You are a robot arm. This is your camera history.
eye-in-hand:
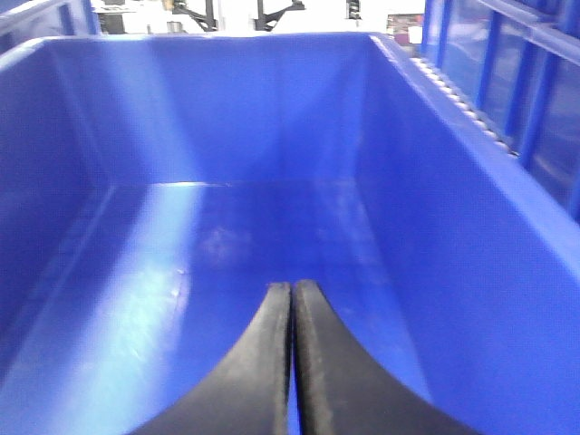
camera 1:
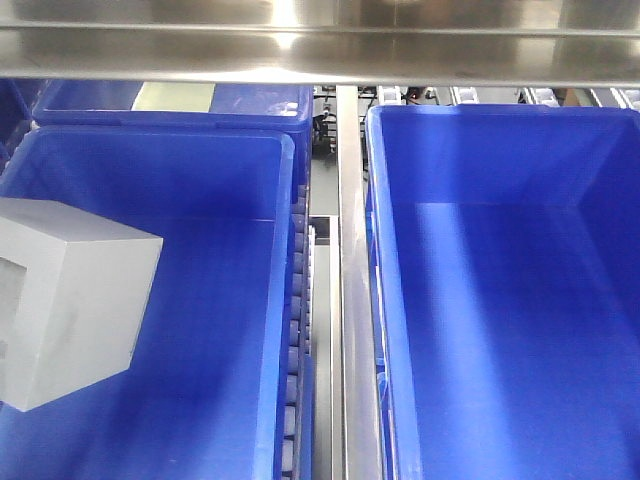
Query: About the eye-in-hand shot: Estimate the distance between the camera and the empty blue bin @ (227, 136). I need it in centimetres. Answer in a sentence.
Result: Its depth is about 50.2 centimetres.
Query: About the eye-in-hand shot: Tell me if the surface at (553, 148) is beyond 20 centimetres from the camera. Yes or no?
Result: Yes.
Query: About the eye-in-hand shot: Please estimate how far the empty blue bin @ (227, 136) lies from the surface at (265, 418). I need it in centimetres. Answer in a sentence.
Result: I get 45.8 centimetres.
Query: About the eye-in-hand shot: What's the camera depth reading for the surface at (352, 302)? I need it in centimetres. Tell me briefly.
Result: Maybe 36.8 centimetres.
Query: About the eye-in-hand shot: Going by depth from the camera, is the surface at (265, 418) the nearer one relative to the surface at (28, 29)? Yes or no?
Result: Yes.
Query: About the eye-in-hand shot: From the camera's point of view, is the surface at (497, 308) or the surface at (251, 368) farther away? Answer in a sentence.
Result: The surface at (497, 308) is further away.
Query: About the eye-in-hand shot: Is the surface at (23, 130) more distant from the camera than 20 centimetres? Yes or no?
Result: Yes.
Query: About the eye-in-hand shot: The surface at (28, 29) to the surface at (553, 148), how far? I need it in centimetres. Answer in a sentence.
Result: They're about 65.7 centimetres apart.
